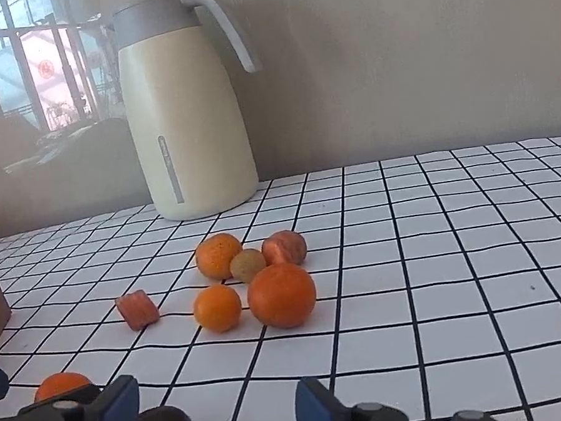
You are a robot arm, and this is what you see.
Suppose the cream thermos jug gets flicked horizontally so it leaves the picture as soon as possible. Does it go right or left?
Left.
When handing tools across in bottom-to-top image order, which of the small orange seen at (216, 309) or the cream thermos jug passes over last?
The cream thermos jug.
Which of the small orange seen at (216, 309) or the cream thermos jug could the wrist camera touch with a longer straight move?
The cream thermos jug.
